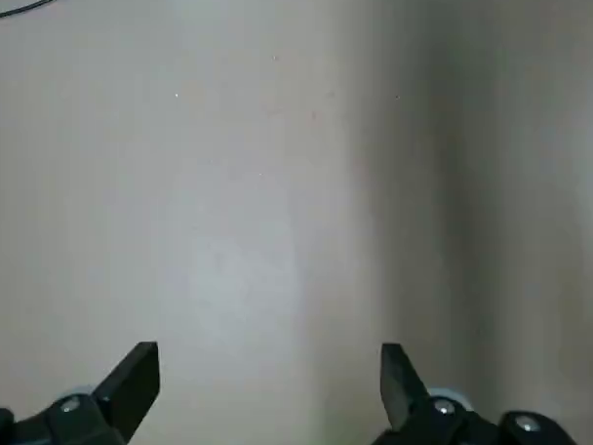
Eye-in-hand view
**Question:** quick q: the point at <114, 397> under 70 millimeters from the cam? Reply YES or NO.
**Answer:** NO.

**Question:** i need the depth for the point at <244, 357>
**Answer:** 635 millimeters.

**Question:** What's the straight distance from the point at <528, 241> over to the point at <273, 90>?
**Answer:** 462 millimeters.

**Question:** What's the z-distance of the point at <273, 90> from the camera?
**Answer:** 572 millimeters.

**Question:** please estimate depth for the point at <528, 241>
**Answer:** 596 millimeters.

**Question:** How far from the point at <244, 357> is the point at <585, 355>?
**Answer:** 563 millimeters.

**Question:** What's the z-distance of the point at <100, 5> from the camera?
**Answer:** 559 millimeters.

